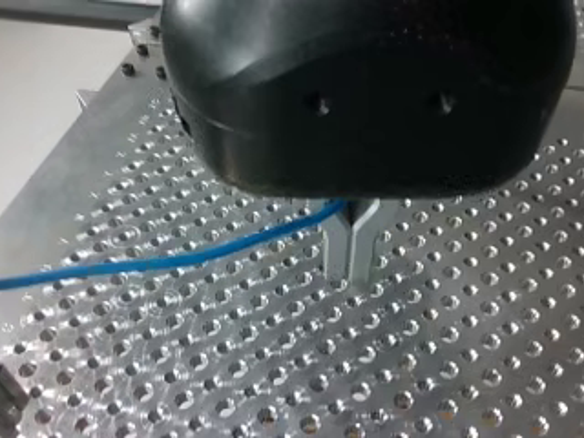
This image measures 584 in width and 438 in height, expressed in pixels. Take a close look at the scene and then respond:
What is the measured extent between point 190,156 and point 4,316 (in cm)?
15.2

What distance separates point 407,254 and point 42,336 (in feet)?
0.658

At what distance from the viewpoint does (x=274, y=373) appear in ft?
0.880

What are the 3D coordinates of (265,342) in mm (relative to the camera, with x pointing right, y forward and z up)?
(-13, 279, -62)

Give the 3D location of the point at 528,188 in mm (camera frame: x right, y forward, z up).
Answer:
(150, 351, 19)

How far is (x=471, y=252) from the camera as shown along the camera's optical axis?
31.6 centimetres

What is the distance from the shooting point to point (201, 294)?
0.987 feet

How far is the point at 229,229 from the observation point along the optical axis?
1.104ft

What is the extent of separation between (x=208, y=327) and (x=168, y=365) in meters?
0.029

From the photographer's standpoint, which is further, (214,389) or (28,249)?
(28,249)

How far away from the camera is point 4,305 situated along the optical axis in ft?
0.985

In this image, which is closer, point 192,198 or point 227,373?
point 227,373

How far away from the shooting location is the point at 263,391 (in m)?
0.261

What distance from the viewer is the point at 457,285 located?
0.300 m

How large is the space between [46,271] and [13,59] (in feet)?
0.967

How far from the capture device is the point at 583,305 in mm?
289

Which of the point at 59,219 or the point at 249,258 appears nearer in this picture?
the point at 249,258

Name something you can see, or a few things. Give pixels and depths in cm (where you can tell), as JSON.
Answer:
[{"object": "blue cable", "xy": [139, 265]}, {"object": "table", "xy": [504, 347], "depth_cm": 27.3}]
